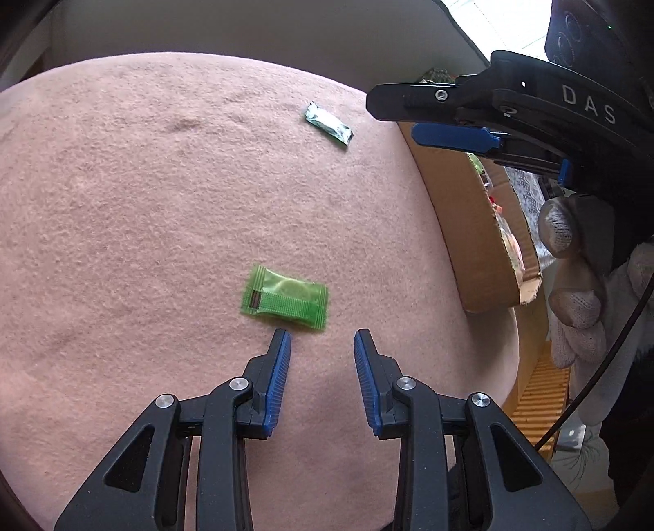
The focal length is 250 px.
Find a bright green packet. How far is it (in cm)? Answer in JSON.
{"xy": [271, 293], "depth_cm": 12.4}
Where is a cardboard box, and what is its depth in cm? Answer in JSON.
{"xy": [487, 282], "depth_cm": 18.9}
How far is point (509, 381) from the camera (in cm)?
25.7
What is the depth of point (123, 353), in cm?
8.2
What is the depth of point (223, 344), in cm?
10.9
